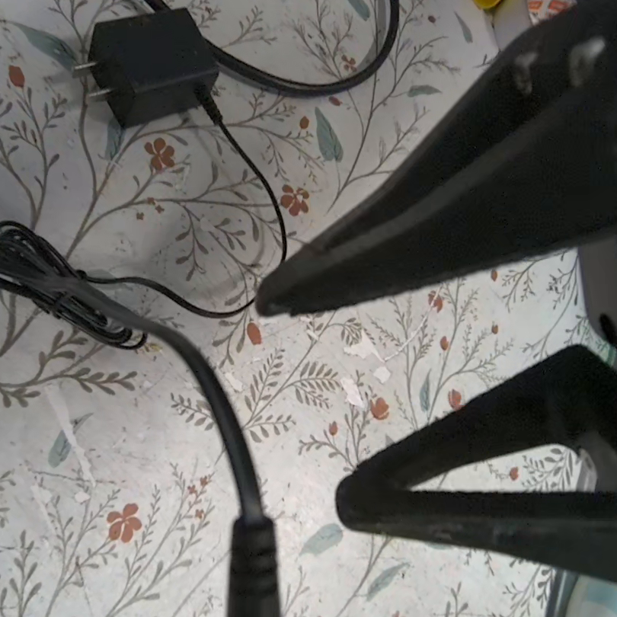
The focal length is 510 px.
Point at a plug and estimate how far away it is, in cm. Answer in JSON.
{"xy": [149, 55], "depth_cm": 23.0}
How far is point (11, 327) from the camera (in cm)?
20.6
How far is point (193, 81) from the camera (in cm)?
24.2
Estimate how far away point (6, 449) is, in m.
0.20
